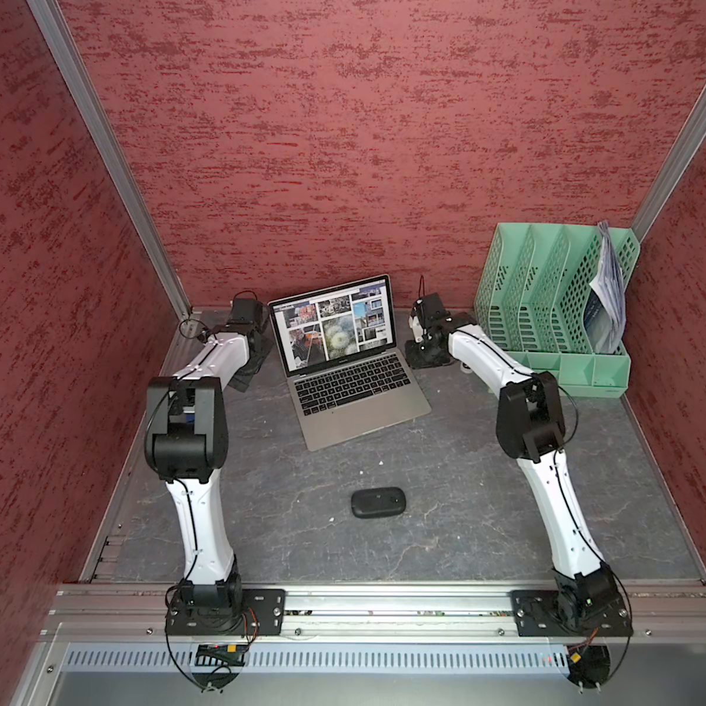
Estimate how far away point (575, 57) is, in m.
0.775
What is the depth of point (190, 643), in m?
0.726
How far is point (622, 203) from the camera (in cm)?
101.1
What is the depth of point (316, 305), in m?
1.016
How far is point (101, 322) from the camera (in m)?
0.886
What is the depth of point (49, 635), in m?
0.732
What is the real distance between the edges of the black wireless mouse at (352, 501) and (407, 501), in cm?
11.3
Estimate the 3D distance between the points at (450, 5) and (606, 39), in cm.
28.9
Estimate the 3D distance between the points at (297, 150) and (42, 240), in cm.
50.5
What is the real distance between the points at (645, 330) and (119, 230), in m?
1.261
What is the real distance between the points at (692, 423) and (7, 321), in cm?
127.6
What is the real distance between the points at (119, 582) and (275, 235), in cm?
80.8
